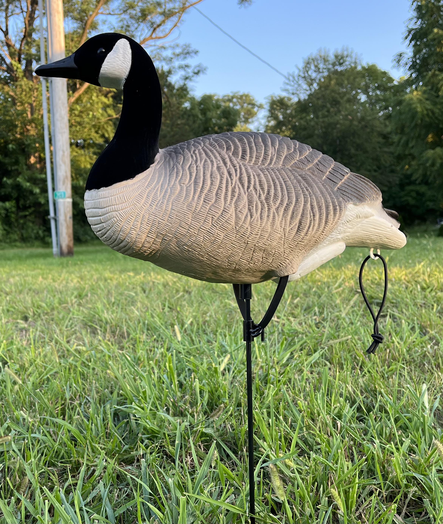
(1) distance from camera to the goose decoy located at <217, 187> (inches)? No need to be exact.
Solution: 33in
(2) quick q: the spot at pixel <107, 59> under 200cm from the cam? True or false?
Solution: true
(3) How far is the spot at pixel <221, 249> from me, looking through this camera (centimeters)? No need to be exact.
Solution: 83cm
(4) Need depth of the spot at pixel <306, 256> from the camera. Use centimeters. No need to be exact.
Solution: 94cm
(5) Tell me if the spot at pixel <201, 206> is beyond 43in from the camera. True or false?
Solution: false
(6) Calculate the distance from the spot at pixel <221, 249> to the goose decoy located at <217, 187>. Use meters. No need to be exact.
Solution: 0.10m
